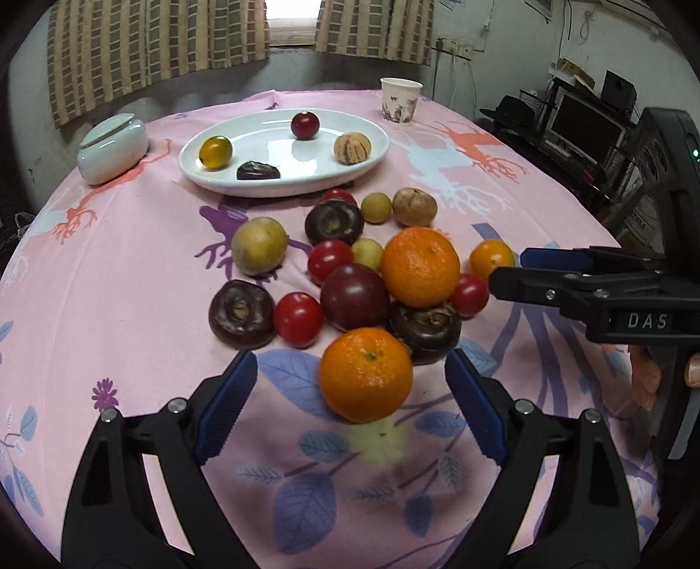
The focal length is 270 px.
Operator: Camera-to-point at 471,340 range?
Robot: approximately 16.2 cm
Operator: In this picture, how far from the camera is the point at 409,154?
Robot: approximately 33.2 cm
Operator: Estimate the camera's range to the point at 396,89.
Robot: approximately 35.2 cm
